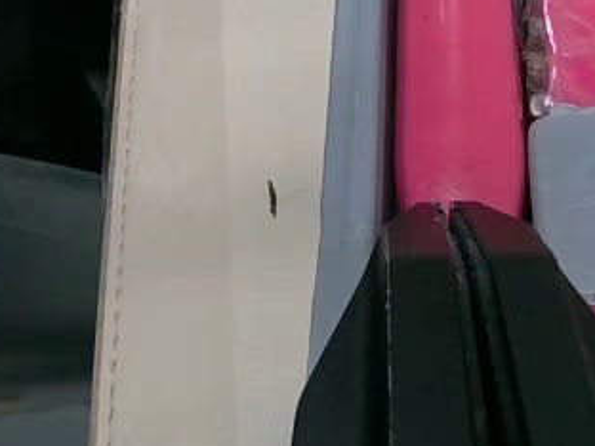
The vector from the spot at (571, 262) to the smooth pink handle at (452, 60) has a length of 3.7 centimeters.
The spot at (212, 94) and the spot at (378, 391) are 10.0 centimeters apart.
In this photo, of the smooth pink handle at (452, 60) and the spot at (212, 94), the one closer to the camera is the smooth pink handle at (452, 60).
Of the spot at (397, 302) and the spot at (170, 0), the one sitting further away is the spot at (170, 0).
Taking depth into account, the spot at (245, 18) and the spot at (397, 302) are 10.6 centimeters apart.
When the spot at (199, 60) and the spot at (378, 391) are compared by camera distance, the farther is the spot at (199, 60).
